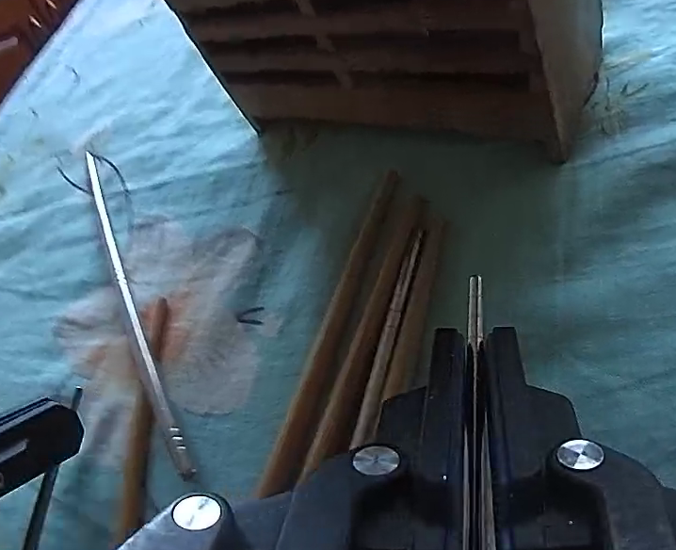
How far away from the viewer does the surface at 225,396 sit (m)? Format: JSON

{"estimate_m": 0.176}

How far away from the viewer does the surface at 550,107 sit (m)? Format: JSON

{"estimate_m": 0.152}

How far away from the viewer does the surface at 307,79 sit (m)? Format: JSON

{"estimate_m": 0.199}

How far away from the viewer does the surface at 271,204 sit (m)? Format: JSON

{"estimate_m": 0.214}

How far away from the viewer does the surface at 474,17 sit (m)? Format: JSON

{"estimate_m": 0.138}

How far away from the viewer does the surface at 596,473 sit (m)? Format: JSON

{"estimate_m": 0.069}

